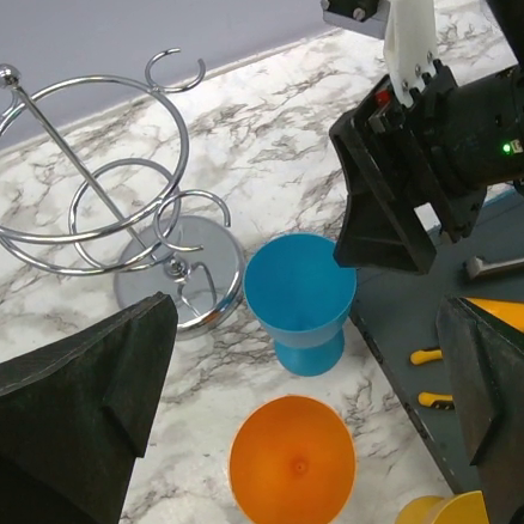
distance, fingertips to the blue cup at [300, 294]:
259 millimeters
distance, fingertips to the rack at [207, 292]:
380 millimeters
